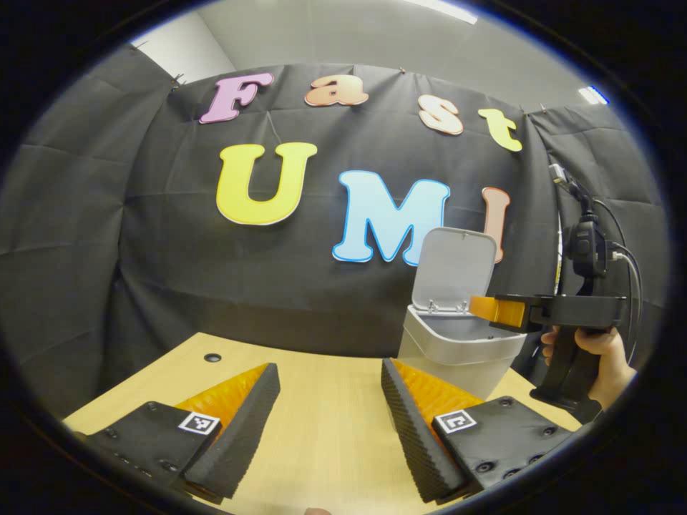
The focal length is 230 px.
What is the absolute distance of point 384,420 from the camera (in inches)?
15.58

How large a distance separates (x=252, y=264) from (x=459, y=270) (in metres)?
0.601

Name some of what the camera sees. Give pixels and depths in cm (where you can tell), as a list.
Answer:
- table (330, 437): 33.0 cm
- pale grey ceiling (330, 36)

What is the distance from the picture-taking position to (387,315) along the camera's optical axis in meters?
0.739

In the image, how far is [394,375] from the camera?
11.7cm

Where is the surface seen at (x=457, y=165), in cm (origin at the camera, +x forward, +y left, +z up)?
(71.8, -43.3, 39.0)

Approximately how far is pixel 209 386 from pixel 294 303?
1.319 ft

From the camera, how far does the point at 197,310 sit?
0.694m

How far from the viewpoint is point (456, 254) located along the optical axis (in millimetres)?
496

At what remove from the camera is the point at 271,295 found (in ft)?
2.322

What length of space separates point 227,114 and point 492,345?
107.5 centimetres

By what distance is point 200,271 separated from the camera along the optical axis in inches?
26.67

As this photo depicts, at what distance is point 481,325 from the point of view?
0.471m

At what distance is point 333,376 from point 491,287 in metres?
0.688

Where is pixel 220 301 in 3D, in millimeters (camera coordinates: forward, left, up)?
(697, 423, -172)
